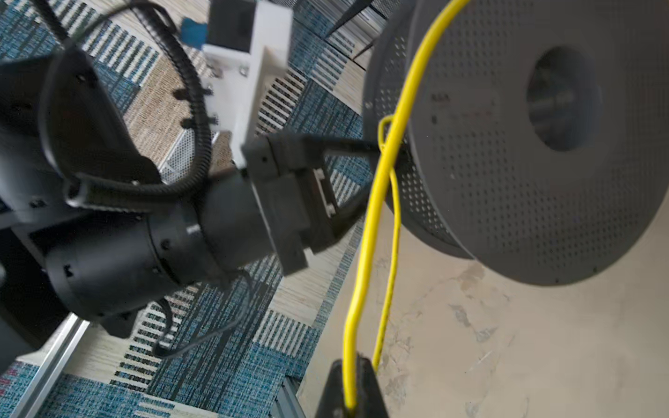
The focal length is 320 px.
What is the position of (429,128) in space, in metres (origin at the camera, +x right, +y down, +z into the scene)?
(0.046, -0.036, 0.148)

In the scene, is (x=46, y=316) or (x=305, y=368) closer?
(x=46, y=316)

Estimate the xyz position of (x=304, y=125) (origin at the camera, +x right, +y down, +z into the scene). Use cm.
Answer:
(-6.5, -17.7, 71.1)

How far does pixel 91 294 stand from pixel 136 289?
0.062 feet

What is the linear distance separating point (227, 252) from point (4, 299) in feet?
0.320

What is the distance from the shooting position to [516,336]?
306 mm

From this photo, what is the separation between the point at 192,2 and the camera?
2.047 ft

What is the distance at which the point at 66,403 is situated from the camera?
22.42 inches

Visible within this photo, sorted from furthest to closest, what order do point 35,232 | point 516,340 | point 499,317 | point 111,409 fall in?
point 111,409 > point 499,317 > point 516,340 > point 35,232

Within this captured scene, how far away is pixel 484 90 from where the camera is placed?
0.156m

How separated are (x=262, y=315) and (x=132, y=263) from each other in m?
0.560

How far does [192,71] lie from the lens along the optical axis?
180 millimetres

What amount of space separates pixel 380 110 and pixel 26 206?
185 mm

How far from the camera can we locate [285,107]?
2.278ft

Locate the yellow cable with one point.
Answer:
(362,264)

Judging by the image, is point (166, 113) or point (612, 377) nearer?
point (612, 377)

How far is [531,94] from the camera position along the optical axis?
0.184 meters

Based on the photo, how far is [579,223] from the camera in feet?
0.584
